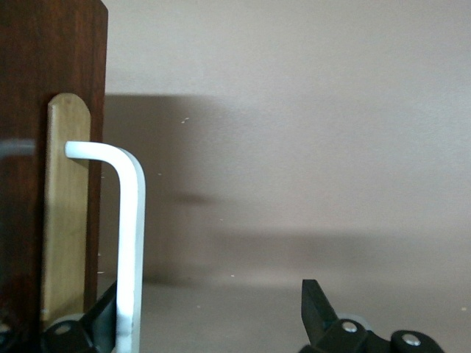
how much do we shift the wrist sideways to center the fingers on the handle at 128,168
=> Left 0.035 meters
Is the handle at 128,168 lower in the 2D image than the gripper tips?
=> No
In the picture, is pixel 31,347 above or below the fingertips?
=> Below
